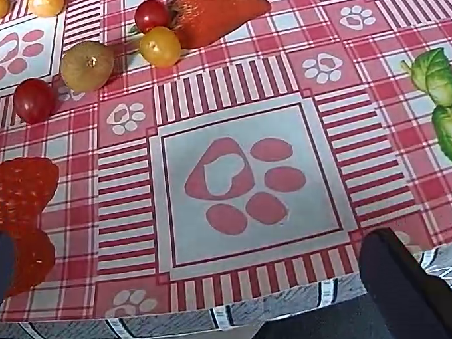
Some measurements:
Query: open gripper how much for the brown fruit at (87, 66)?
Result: 3 cm
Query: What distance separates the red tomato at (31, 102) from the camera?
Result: 20 cm
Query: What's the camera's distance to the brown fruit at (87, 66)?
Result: 20 cm
